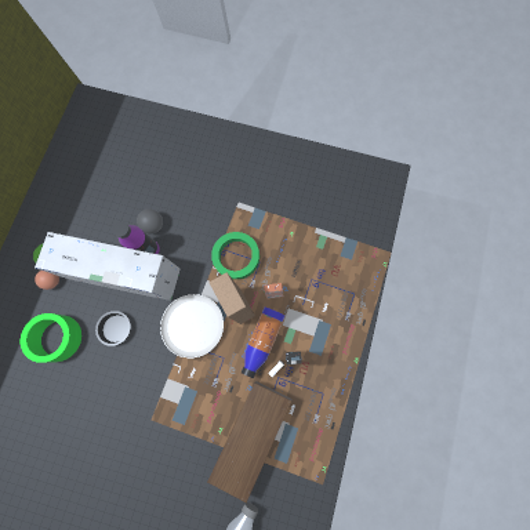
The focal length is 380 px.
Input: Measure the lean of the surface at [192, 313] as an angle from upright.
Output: Approximately 90°.
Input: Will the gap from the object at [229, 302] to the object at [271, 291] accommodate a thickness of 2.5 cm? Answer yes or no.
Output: Yes.
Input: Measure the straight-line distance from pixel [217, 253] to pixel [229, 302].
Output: Approximately 21.4 cm.
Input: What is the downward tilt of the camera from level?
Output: Approximately 76°.
